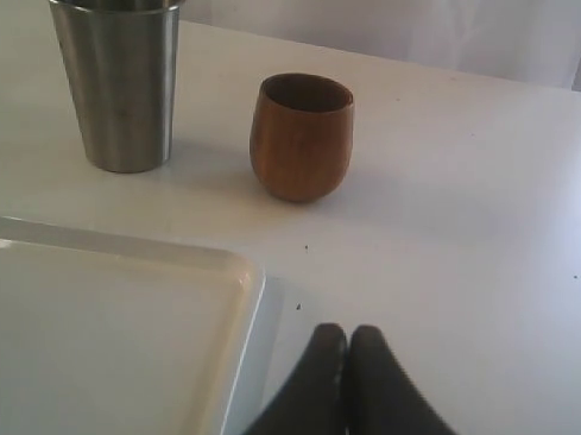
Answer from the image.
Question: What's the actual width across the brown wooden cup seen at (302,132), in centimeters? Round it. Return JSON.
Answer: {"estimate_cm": 7}

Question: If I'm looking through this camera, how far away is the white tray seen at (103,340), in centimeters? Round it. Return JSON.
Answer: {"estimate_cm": 31}

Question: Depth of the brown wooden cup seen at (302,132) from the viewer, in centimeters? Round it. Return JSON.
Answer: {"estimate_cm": 39}

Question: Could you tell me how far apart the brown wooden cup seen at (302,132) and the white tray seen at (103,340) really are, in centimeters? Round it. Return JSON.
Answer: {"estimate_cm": 18}

